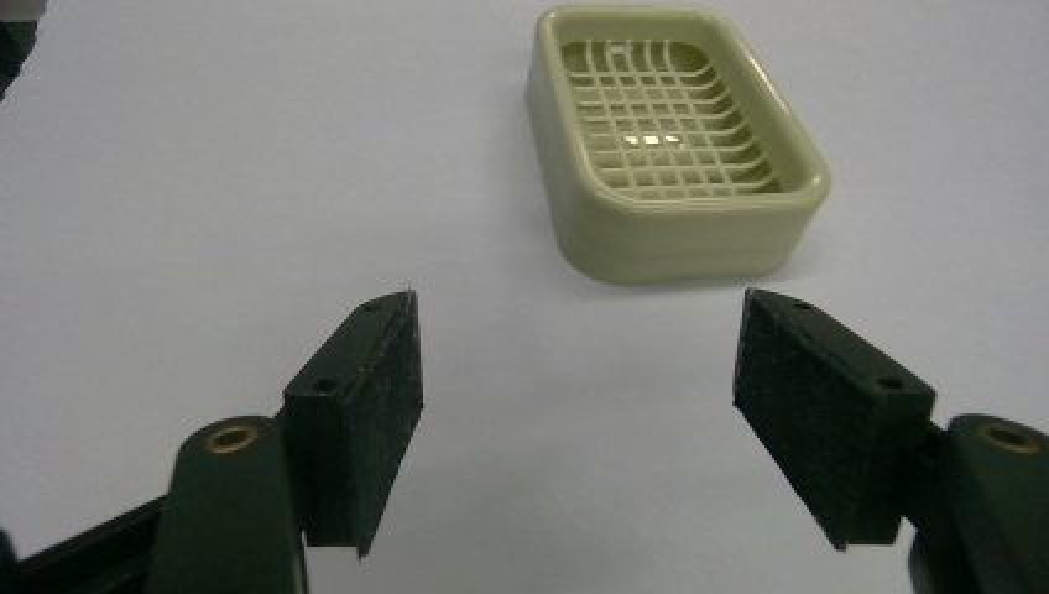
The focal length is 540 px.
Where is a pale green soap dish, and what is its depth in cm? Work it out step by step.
Position in the image: (686, 174)
Edges: (539, 149), (803, 129)
Size in the image = sqrt((803 - 539)^2 + (149 - 129)^2) = 265 px
True size: about 9.2 cm
Depth = focal length * true size / size in the image = 540 * 9.2 / 265 = 18.7 cm
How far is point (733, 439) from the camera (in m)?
0.152
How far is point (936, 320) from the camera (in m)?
0.181
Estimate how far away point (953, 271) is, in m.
0.194
